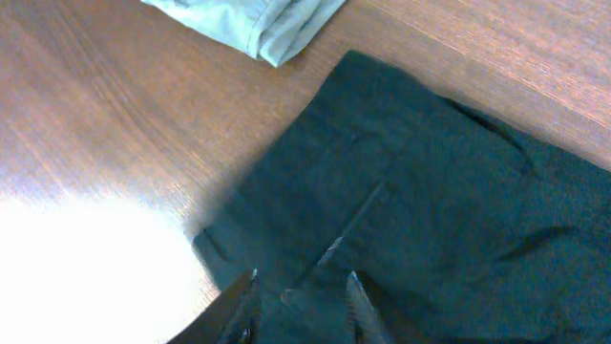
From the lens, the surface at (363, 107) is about 30.6 cm away.
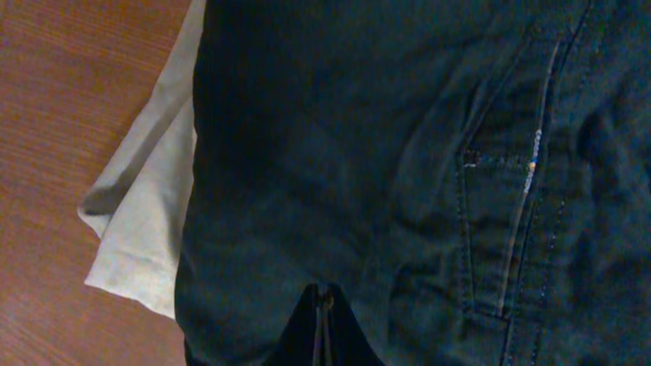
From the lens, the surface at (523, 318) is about 18.3 cm away.
